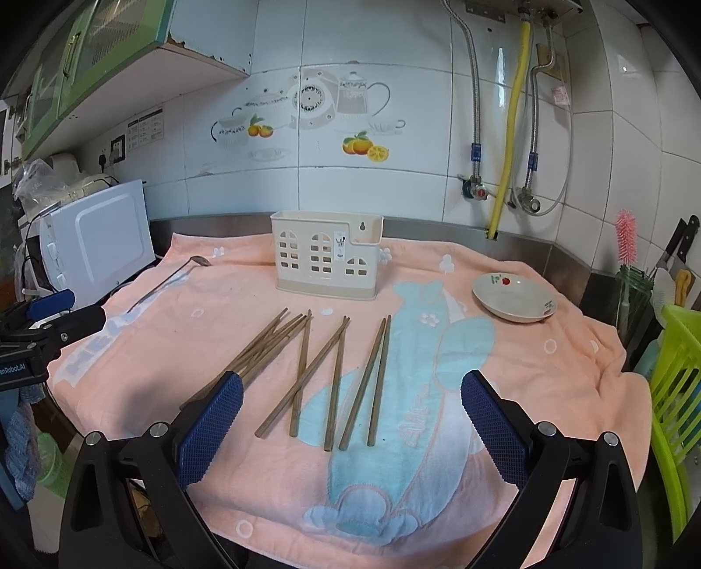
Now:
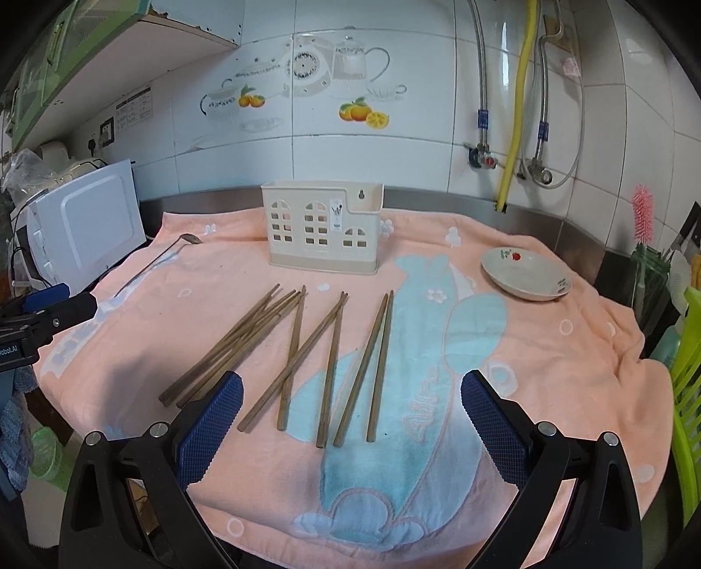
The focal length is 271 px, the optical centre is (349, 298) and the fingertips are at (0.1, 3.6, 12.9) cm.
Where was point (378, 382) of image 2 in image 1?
[377, 396]
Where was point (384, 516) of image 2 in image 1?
[382, 508]
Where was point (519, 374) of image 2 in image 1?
[503, 389]
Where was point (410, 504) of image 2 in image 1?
[405, 498]
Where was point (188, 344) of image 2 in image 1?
[204, 361]
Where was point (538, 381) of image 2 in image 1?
[520, 395]
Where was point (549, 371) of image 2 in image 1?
[531, 387]
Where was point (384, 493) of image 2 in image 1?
[382, 489]
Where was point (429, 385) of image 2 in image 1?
[421, 399]
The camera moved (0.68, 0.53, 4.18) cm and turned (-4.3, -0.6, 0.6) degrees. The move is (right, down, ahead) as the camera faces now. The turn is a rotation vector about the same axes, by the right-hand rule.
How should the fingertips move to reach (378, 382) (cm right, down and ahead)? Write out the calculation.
In image 1: (377, 396)
Lens distortion: small
Without the rotation = (377, 396) rotated by (4.3, 0.6, -0.6) degrees = (380, 373)
Disparity in y = 373 − 382 = -9 px, too small to triangulate
Depth by eye ≈ 26.3 cm
Right of the camera ≈ 2.9 cm
Down from the camera ≈ 8.6 cm
From the fingertips = (right, down, depth) − fingertips = (2.9, 8.6, 26.3) − (0.1, 3.6, 12.9) = (2.8, 5.0, 13.4) cm
Is that point where the fingertips would close? no
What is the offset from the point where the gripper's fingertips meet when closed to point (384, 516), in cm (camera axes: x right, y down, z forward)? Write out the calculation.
In image 1: (382, 508)
Lens distortion: large, but it has little effect on this depth
Without the rotation = (382, 508) rotated by (4.3, 0.6, -0.6) degrees = (385, 477)
Disparity in y = 477 − 516 = -39 px
Pixels from centre = 477 − 298 = 179 px
Depth = (focal length × move down − pixels from centre × move ahead) / disparity = (271 × 0.53 − 179 × 4.18) / (-39) = (143.63 − 748.22) / (-39) = -604.59 / (-39) = 15.5 cm
Right of the camera ≈ 2.6 cm
Down from the camera ≈ 16.7 cm
From the fingertips = (right, down, depth) − fingertips = (2.6, 16.7, 15.5) − (0.1, 3.6, 12.9) = (2.5, 13.1, 2.6) cm
Is that point where the fingertips would close? no
